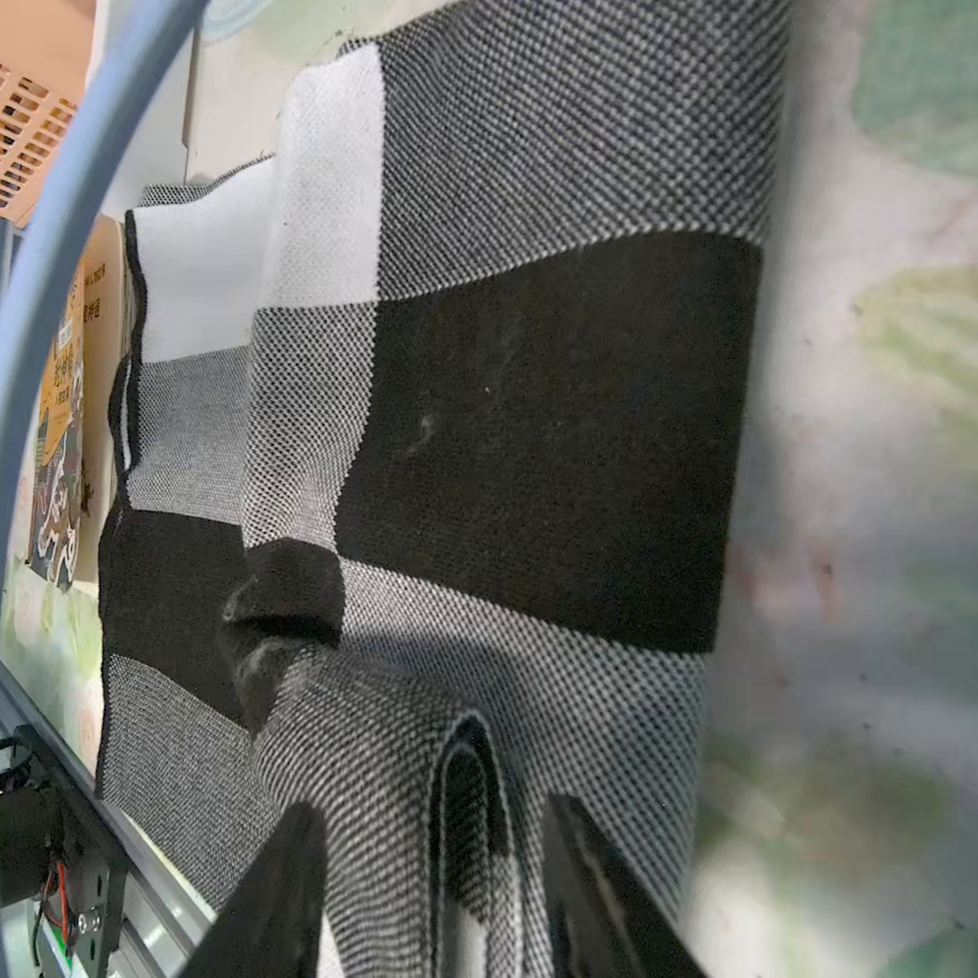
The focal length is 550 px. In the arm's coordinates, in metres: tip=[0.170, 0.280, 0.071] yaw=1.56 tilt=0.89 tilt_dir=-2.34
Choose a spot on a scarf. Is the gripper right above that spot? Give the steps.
Scarf: pixel (543, 406)
Spot straight below the gripper: (528, 767)
Offset right in the image ≈ 0.005 m
Offset up in the image ≈ 0.075 m
Image right, in the arm's axes = (cos(yaw), sin(yaw)) = (cos(1.56), sin(1.56)) = (0.011, 1.000)
Image up, in the arm's axes = (-sin(yaw), cos(yaw)) = (-1.000, 0.011)
Move = offset right * image right + offset up * image up = 0.005 * (0.011, 1.000) + 0.075 * (-1.000, 0.011) = (-0.075, 0.006) m
New position = tip + move = (0.170, 0.280) + (-0.075, 0.006) = (0.095, 0.286) m
Length of the move = sqrt((-0.075)^2 + 0.006^2) = 0.075 m
Lined up (within 0.02 m)? 0.075 >= 0.02, so no
